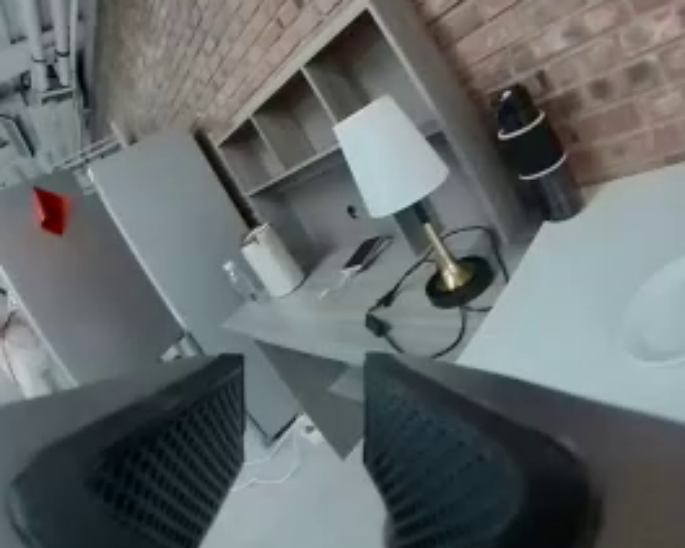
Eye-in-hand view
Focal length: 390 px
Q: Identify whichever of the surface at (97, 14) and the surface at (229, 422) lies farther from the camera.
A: The surface at (97, 14).
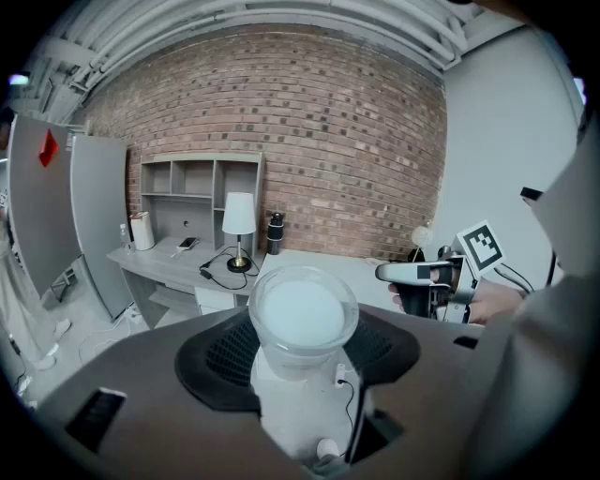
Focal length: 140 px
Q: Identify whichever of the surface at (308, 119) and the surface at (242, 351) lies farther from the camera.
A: The surface at (308, 119).
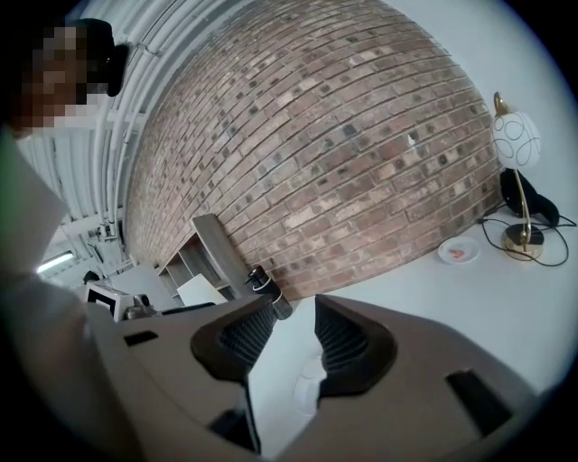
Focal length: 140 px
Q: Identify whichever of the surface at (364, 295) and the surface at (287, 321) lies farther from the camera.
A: The surface at (287, 321).
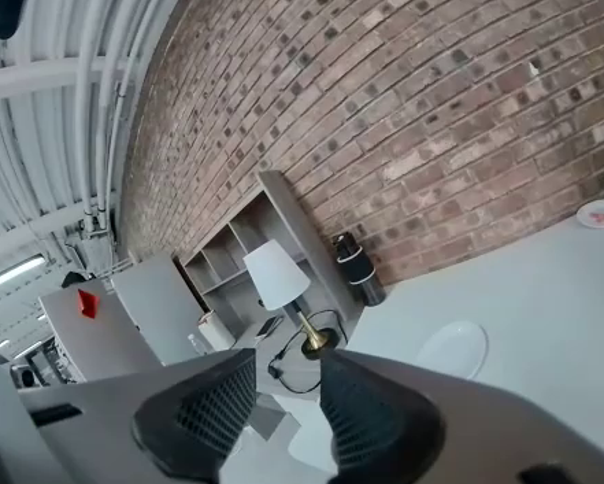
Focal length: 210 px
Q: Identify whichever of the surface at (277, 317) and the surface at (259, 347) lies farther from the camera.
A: The surface at (277, 317).
